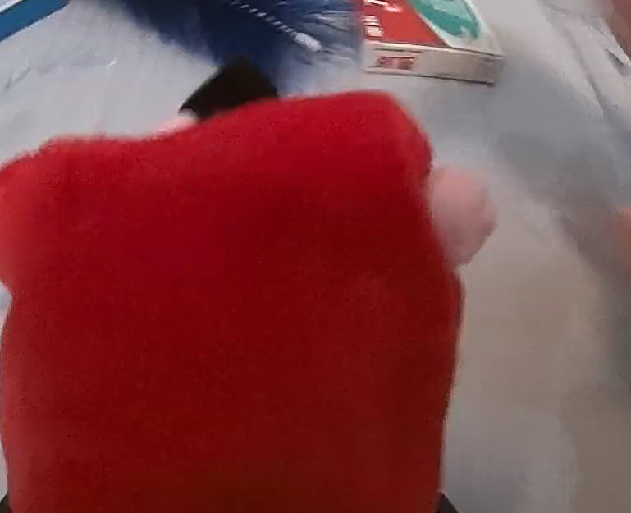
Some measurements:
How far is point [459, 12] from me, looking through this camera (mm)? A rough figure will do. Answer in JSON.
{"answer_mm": 218}
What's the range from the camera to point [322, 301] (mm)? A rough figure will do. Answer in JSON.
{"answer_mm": 76}
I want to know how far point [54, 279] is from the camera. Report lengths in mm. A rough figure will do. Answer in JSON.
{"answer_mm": 72}
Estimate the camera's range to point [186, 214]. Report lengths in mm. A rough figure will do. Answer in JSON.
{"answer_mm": 75}
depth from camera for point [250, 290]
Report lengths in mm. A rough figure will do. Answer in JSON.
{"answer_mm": 74}
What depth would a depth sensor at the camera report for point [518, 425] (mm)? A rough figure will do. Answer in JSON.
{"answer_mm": 149}
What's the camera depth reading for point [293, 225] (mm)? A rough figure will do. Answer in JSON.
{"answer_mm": 77}
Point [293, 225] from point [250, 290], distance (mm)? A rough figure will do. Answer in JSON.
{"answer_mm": 12}
